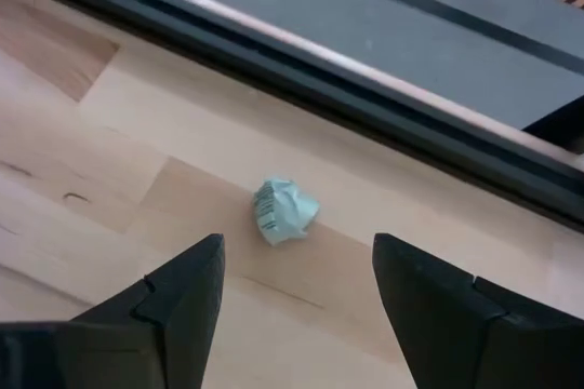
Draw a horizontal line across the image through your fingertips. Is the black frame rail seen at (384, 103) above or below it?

above

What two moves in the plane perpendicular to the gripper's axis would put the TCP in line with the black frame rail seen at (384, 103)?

4.5 cm to the right, 3.6 cm up

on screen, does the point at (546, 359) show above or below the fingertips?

below

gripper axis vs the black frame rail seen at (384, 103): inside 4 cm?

no

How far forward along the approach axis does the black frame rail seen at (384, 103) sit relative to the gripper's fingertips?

around 8.5 cm

